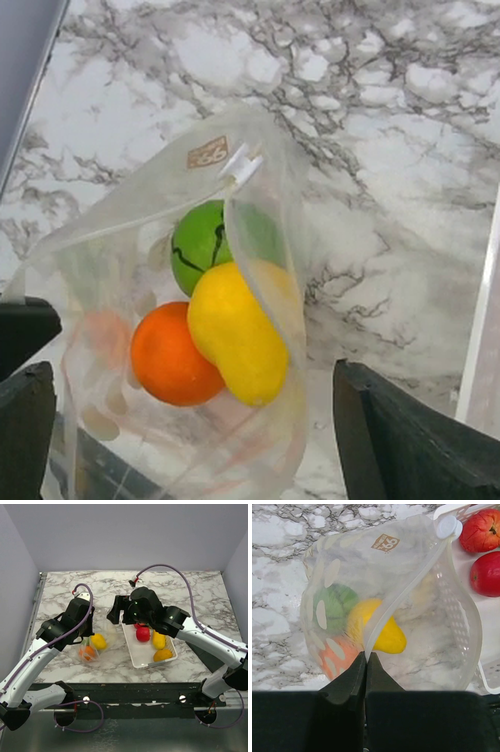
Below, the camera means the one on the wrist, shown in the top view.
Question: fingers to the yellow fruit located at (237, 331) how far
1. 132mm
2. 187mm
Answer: 2

